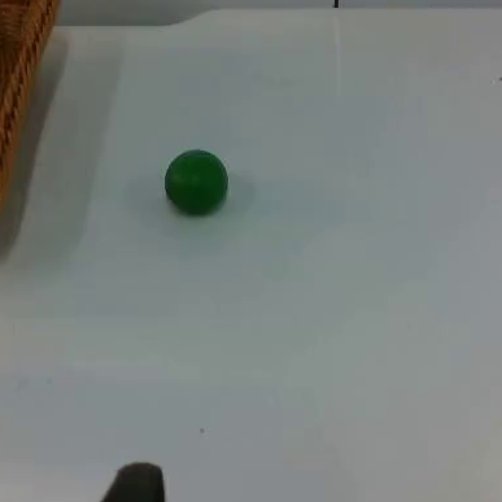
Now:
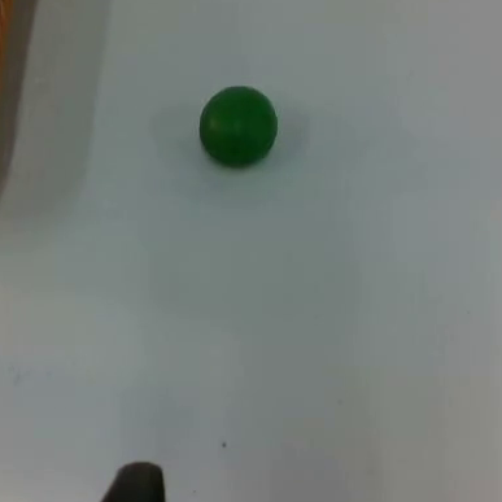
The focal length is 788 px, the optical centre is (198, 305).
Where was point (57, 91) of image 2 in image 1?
[62, 176]
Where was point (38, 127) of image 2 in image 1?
[45, 201]
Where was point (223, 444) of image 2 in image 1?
[203, 431]
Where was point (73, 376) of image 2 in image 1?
[70, 382]
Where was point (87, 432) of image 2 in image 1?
[82, 426]
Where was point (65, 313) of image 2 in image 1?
[64, 334]
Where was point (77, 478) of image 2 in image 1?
[72, 462]
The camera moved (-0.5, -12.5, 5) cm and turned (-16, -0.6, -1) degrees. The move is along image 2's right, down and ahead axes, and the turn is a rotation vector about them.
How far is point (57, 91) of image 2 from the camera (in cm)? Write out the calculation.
Match in image 1: (62, 176)
Lens distortion: small
Corrected for the turn = (62, 176) rotated by (16, 0.6, 1) degrees = (63, -70)
Parallax in y = -70 - 91 = -161 px
Pixels from centre = -70 - 305 = -375 px
Depth = (focal length * move down - pixels from centre * move ahead) / parallax = (788 * (-12.5) - (-375) * 5) / (-161) = (-9850 - (-1875)) / (-161) = -7975 / (-161) = 49.5 cm
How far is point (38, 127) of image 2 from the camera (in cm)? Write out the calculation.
Match in image 1: (45, 201)
Lens distortion: small
Corrected for the turn = (45, 201) rotated by (16, 0.6, 1) degrees = (45, -40)
Parallax in y = -40 - 127 = -167 px
Pixels from centre = -40 - 305 = -345 px
Depth = (focal length * move down - pixels from centre * move ahead) / parallax = (788 * (-12.5) - (-345) * 5) / (-167) = (-9850 - (-1725)) / (-167) = -8125 / (-167) = 48.7 cm
